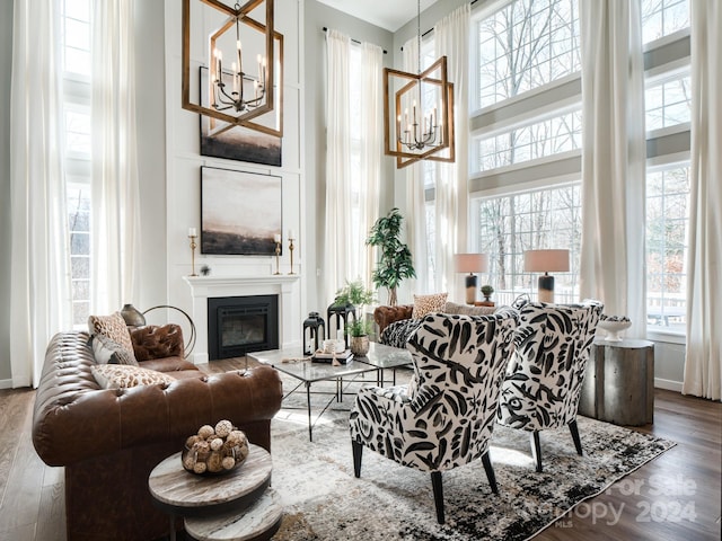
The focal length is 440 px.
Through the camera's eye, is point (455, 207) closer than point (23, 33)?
No

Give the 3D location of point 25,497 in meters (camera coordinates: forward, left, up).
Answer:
(2.39, 1.83, -1.24)

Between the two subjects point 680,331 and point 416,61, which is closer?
point 680,331

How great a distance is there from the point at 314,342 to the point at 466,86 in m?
4.50

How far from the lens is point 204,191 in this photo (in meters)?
5.72

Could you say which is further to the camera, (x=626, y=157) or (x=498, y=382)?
(x=626, y=157)

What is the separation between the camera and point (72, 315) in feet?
15.9

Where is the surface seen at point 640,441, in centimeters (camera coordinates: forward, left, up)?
(303, -193, -118)

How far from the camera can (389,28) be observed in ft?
25.4

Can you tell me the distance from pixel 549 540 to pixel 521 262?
4.35 metres

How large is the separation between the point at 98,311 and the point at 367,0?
598 centimetres

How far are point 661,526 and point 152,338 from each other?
3935 mm

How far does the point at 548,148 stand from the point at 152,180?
4.96 metres

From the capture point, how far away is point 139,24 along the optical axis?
5293 millimetres

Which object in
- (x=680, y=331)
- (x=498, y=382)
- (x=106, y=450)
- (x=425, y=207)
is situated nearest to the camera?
(x=106, y=450)

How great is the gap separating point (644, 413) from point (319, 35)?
665 centimetres

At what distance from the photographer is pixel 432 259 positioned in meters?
7.29

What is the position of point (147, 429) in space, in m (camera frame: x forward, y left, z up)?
(1.79, 0.87, -0.65)

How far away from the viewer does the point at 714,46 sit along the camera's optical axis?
153 inches

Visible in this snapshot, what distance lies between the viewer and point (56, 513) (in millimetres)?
2232

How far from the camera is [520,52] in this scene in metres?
5.93

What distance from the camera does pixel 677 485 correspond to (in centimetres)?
242

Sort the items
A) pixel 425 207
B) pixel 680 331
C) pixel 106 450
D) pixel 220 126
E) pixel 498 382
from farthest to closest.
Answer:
pixel 425 207, pixel 220 126, pixel 680 331, pixel 498 382, pixel 106 450
